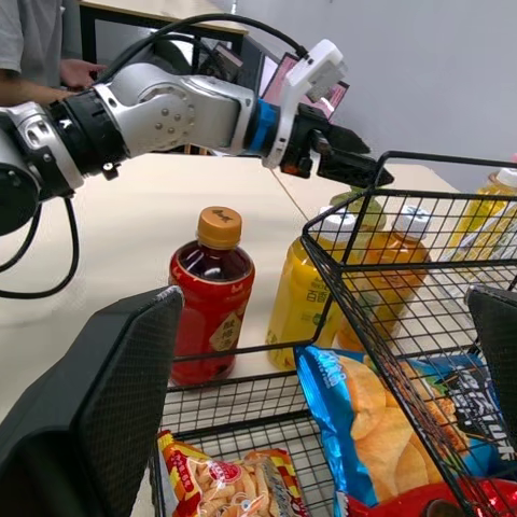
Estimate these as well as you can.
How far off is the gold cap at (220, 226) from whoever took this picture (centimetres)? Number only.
29.2

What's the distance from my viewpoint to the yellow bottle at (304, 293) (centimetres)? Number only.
34.2

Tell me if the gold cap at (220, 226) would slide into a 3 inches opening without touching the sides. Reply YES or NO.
YES

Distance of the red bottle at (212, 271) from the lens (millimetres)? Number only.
302

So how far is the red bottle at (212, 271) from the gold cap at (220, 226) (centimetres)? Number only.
3.4

